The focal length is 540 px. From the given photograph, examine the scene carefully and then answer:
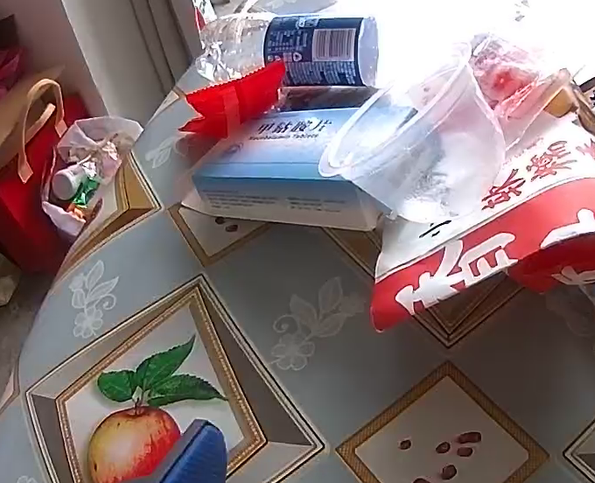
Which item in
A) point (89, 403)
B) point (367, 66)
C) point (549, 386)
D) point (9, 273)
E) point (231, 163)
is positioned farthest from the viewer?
point (9, 273)

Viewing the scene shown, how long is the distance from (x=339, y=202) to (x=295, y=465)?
12.8cm

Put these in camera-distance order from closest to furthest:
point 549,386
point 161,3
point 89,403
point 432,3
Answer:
1. point 549,386
2. point 89,403
3. point 432,3
4. point 161,3

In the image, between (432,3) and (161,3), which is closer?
(432,3)

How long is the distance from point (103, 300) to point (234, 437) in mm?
134

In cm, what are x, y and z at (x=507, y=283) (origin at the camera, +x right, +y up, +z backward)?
(10.7, -2.1, -26.1)

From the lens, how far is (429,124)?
0.23m

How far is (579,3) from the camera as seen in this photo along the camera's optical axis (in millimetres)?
466

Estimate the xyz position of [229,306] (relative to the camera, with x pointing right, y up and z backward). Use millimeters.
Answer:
(-38, -35, -299)

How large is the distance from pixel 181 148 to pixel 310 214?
0.17 meters

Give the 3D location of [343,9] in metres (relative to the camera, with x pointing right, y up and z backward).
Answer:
(0.039, 0.255, -0.555)

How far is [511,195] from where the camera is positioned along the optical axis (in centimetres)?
21.4

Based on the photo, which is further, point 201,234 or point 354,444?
point 201,234

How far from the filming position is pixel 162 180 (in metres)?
0.39

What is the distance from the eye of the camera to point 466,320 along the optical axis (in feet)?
0.83

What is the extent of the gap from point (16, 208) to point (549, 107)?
1.07 m

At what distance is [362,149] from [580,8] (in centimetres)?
38.3

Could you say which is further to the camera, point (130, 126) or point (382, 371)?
point (130, 126)

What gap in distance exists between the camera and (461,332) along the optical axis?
25.0 centimetres

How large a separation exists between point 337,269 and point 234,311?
0.203 feet

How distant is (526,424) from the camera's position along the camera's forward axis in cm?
20.9

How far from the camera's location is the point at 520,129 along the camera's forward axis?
0.780ft

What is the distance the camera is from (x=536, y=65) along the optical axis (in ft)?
0.86
